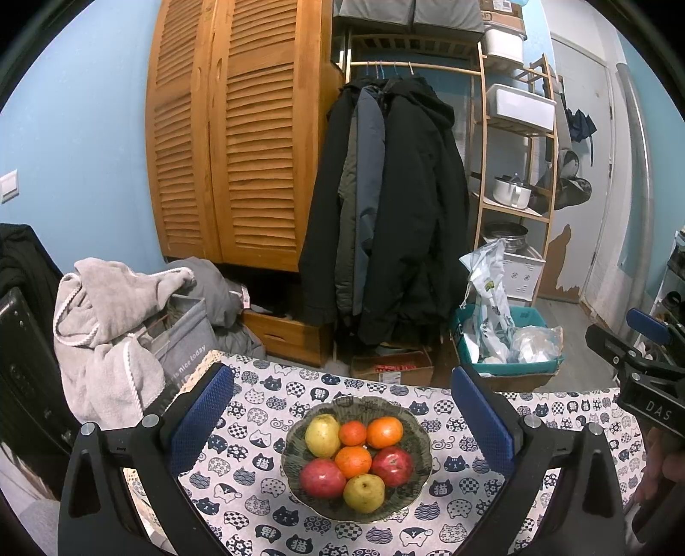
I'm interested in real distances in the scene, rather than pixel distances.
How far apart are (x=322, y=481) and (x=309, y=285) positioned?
0.538 meters

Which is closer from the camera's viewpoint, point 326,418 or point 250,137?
point 326,418

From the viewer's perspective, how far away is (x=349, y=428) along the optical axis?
37.4cm

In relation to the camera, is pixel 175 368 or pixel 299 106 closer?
pixel 175 368

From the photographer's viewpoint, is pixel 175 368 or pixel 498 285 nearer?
pixel 175 368

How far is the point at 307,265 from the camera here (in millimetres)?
739

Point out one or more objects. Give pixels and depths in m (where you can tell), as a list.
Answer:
- larger orange tangerine (384, 431): 0.383 m
- yellow-green pear (322, 435): 0.374 m
- dark green scalloped glass bowl (421, 431)
- small orange tangerine (353, 432): 0.368 m

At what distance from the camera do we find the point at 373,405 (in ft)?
1.585

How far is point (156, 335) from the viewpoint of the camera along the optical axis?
1.819ft

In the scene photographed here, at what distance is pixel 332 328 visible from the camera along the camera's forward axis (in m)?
1.024

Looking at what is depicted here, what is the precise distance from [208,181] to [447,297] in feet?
2.820

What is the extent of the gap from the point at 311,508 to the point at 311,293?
1.874ft

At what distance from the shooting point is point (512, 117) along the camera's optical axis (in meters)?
0.553

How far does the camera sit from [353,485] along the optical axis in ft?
0.953

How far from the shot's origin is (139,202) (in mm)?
825

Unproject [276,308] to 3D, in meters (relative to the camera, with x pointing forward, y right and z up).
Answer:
(1.088, -0.271, -0.082)

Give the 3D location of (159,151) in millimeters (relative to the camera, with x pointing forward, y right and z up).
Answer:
(754, -720, 547)

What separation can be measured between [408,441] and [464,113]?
117.4 centimetres
